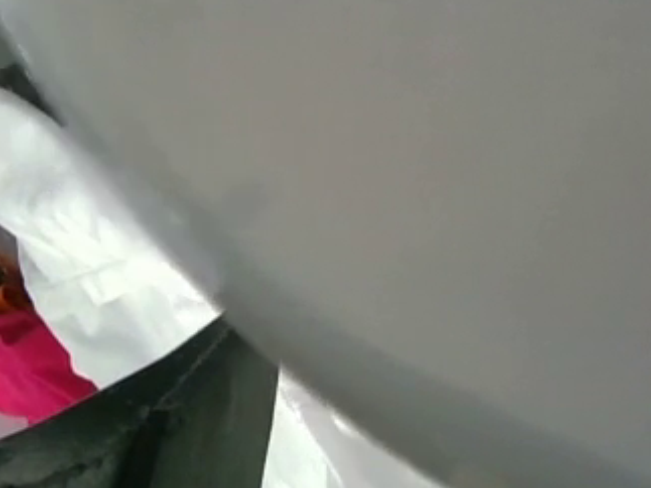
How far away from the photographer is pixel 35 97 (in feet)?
1.338

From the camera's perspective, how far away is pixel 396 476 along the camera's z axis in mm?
258

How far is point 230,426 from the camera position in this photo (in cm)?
11.8

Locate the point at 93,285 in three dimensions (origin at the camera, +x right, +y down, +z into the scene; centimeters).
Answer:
(-13.9, 2.4, 50.1)

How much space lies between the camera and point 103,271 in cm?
47.6

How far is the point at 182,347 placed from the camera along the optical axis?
11.7cm

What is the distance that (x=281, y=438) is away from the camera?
1.462ft

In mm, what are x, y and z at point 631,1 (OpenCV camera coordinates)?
(57, -45, 138)

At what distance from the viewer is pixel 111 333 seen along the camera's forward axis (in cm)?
58.9

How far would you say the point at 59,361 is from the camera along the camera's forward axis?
71.5cm

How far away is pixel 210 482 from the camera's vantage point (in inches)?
4.24

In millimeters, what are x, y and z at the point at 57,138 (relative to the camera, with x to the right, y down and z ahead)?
(-123, -49, 380)
